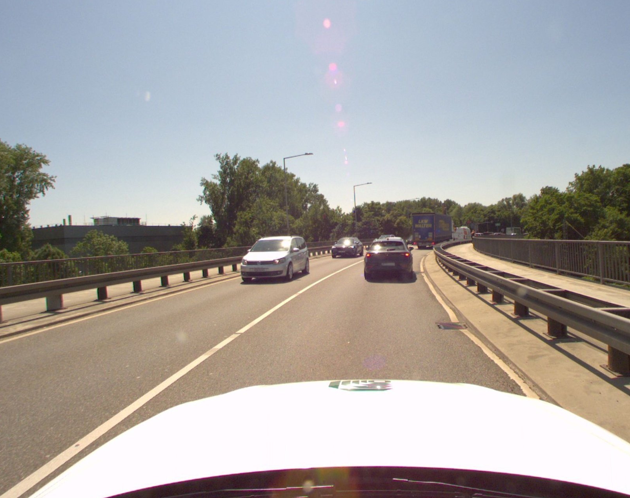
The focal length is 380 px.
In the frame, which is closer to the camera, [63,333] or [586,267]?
[63,333]

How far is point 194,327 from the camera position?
691 cm

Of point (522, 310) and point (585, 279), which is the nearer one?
point (522, 310)

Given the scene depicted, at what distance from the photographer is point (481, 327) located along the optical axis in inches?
227

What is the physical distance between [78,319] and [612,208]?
94160 mm

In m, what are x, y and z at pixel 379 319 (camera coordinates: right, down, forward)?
(1.20, 1.26, 6.88)

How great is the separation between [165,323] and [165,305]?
100 inches

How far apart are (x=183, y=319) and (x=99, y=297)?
14.2 feet

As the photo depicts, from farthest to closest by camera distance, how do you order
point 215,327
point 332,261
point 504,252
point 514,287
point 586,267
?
point 332,261 → point 504,252 → point 586,267 → point 215,327 → point 514,287

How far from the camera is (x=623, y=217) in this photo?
67.0 m

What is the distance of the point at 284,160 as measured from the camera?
33.4m

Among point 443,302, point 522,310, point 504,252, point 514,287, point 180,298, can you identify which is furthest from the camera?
point 504,252

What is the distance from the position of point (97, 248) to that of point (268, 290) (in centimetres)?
6985

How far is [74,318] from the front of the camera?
8.21m

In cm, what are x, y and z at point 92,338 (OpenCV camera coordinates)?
(-343, 137, 641)

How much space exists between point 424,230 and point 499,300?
34808 mm

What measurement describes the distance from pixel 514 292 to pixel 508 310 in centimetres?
102

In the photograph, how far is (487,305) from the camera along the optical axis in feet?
23.3

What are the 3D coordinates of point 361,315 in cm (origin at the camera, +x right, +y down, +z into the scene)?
(93, 126, 727)

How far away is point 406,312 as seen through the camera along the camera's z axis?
7.49m

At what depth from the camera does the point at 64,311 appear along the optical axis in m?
8.75

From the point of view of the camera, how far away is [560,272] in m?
10.7

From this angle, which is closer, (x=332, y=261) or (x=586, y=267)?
(x=586, y=267)
